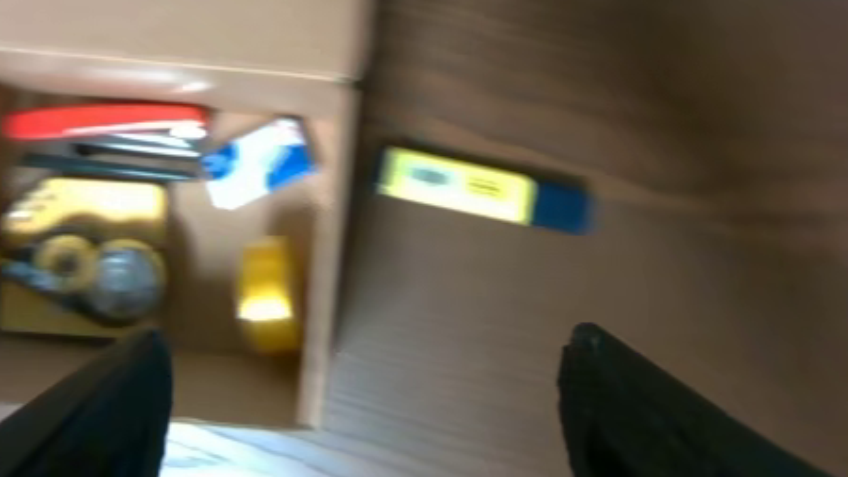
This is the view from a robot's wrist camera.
my fingertips and the small yellow label at (428, 180): how far apart (metres)?
=> 0.230 metres
